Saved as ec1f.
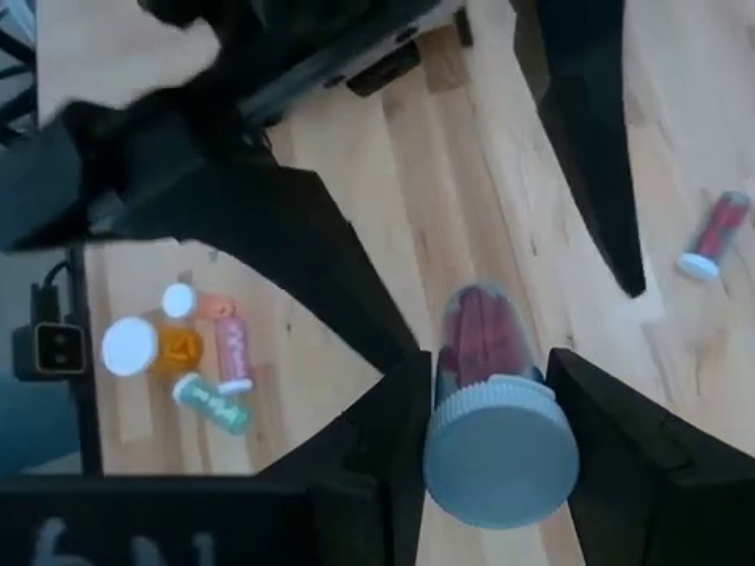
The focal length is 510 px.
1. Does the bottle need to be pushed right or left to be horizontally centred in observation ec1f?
Right.
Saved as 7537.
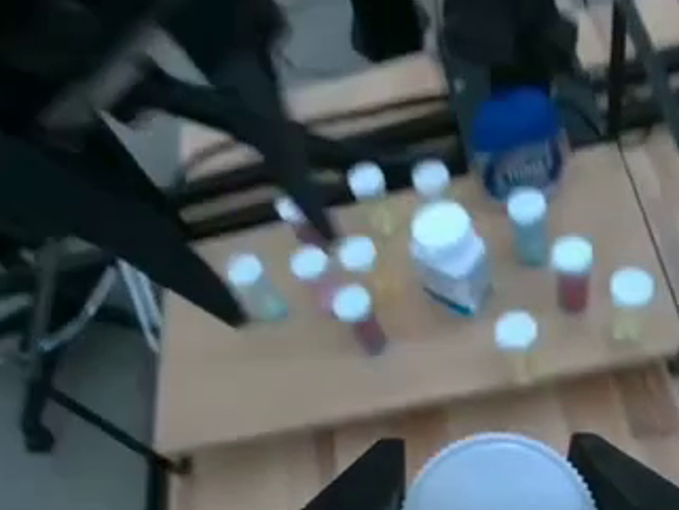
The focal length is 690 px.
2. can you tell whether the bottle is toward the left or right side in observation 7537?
Right.
